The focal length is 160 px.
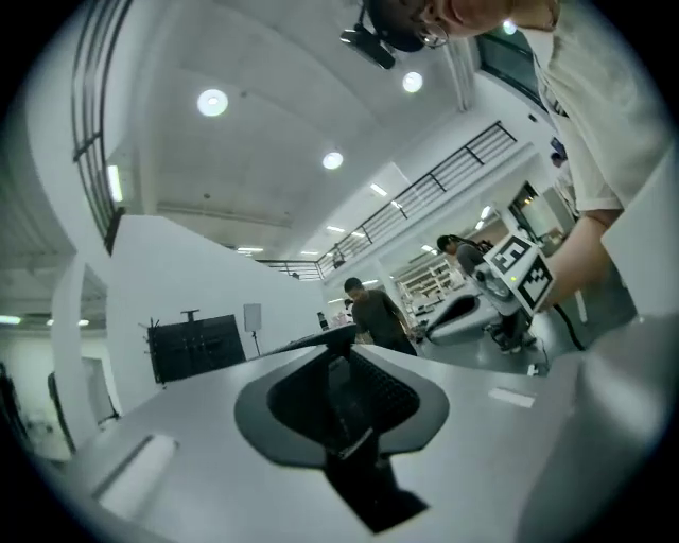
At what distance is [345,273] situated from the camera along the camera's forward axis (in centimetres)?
556.3

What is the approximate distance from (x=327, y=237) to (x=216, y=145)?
6454 mm

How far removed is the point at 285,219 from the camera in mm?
6983

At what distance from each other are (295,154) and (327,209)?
3.06 metres

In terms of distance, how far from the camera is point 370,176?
19.737ft

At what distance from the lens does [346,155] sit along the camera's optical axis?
501.5 cm

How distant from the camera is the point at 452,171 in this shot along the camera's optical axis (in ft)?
11.49

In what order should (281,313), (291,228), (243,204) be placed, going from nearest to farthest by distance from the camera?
(281,313)
(243,204)
(291,228)

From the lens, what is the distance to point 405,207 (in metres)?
4.42

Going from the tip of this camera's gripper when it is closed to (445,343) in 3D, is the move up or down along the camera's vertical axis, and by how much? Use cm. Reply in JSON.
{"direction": "down", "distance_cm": 5.1}

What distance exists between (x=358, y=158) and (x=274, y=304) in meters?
5.65

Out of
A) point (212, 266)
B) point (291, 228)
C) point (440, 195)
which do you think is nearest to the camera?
point (212, 266)

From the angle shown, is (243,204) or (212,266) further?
(243,204)

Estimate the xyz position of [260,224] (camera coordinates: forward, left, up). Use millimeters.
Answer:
(6458, 3423, 1855)

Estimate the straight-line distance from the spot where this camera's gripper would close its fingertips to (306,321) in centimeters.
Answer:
320.8

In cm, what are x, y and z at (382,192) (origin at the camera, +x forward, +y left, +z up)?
(695.7, -204.2, 348.4)

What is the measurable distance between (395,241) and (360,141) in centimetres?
367.4

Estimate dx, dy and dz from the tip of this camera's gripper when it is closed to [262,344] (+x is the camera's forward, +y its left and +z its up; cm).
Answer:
(209.3, 119.1, -115.4)

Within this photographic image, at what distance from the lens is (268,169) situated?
4552 millimetres

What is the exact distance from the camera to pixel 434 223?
3754 millimetres

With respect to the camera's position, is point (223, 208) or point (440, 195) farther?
point (223, 208)

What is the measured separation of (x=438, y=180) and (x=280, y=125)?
460.0 centimetres

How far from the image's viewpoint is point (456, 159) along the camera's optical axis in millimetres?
3264

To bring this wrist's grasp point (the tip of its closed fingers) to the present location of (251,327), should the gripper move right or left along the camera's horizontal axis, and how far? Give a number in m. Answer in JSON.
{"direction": "left", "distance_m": 1.234}

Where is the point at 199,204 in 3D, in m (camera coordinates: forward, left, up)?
(4.369, 4.891, 2.208)

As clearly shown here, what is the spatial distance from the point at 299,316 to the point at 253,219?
16.790 ft

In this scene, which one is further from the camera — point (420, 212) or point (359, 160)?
point (359, 160)
